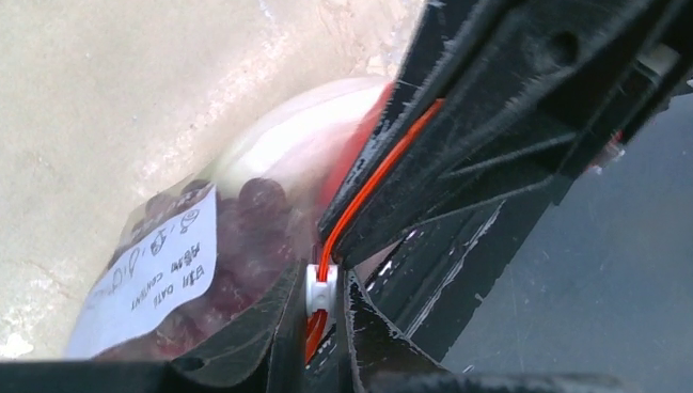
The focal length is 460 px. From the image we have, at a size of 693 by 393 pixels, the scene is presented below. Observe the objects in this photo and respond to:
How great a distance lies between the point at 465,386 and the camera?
1.27 inches

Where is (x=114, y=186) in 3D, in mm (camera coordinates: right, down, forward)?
(-183, -8, 363)

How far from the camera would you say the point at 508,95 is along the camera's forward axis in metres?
0.106

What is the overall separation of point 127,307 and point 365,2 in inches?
14.36

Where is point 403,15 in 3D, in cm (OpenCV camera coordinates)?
(5.8, -18.4, 46.8)

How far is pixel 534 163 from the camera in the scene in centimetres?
14.6

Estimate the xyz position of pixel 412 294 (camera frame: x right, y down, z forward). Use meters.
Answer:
(0.066, 0.097, 0.457)

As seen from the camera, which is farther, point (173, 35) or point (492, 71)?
point (173, 35)

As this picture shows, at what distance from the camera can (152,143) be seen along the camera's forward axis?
1.227ft

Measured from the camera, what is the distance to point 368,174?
126 mm

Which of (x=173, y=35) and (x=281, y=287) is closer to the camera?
(x=281, y=287)

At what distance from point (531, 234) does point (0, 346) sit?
19.57 inches

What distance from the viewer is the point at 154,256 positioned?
20.0 centimetres

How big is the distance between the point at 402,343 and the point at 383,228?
56 millimetres

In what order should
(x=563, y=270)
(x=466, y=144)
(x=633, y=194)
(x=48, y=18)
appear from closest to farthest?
(x=466, y=144) → (x=48, y=18) → (x=563, y=270) → (x=633, y=194)

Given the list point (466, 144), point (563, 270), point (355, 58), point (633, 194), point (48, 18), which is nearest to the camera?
point (466, 144)

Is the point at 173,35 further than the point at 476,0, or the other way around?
the point at 173,35

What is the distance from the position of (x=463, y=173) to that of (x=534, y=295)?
435 millimetres

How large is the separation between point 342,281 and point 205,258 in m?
0.078

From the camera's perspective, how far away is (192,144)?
386mm

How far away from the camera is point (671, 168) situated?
608mm

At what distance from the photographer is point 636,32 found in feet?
0.345

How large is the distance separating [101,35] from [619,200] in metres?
0.587
